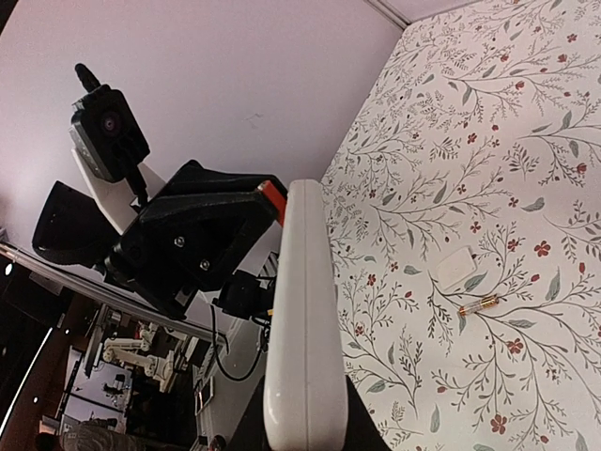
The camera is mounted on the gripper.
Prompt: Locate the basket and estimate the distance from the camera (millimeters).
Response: not in this picture

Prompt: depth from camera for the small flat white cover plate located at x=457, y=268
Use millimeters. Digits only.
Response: 334

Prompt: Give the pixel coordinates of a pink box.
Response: no pink box in view

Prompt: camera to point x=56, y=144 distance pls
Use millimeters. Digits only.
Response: 596

